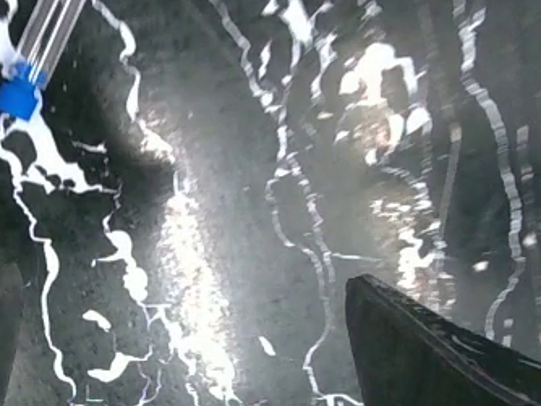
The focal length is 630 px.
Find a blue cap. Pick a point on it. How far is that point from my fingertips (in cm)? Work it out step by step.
Where the fingertips would meet: pixel (186, 288), depth ≈ 14.9 cm
Blue cap: pixel (18, 99), depth ≈ 20.1 cm
Ahead = object depth − fingertip depth = 20.1 − 14.9 = 5.2 cm
Right of the fingertips ≈ -5.4 cm
Down from the fingertips ≈ -5.3 cm
Straight-line distance = √(ahead² + right² + down²) = √(5.2² + (-5.4)² + (-5.3)²) = 9.2 cm
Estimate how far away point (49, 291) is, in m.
0.225
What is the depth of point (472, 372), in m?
0.089
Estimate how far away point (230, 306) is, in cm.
24.5
